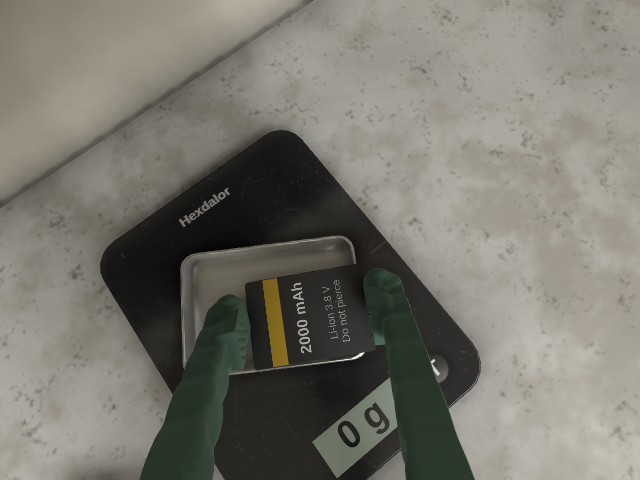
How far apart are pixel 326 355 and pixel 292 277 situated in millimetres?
44

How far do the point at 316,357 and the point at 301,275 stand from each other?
0.141ft

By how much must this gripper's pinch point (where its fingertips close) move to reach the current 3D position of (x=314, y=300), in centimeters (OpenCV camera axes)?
(0.4, -0.2, 0.1)

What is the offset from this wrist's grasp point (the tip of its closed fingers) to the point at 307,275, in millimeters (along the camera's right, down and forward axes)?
(0, -15, 4)

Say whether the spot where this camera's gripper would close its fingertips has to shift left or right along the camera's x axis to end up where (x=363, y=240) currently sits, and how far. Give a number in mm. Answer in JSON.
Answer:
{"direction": "right", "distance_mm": 37}

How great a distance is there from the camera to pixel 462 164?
244 mm

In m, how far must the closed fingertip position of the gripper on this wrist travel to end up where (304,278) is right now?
0.014

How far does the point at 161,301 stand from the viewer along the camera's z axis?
21.3 cm

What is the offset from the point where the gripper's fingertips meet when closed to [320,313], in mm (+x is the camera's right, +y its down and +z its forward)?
(7, 5, -1)

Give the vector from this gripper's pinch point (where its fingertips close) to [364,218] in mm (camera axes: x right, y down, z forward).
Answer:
(38, -49, 50)

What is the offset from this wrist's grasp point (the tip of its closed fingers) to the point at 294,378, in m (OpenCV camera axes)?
(-0.009, 0.052, 0.030)

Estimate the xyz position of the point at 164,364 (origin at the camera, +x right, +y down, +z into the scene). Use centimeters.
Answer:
(-9.9, 8.0, 20.4)

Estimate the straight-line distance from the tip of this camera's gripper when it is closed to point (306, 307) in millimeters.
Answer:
2

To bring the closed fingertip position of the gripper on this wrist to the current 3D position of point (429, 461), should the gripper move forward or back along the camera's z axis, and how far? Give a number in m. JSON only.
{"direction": "back", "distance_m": 0.108}

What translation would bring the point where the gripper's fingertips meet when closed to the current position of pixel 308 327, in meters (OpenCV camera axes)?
(0.001, 0.012, -0.002)

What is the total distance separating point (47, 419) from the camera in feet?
0.711

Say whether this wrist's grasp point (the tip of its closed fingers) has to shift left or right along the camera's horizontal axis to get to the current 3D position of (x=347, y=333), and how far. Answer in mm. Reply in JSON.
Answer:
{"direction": "right", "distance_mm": 21}

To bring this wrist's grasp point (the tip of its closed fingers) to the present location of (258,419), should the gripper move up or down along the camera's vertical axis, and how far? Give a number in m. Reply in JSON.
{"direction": "down", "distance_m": 0.075}

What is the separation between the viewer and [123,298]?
0.702 feet

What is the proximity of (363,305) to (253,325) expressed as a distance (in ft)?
0.194
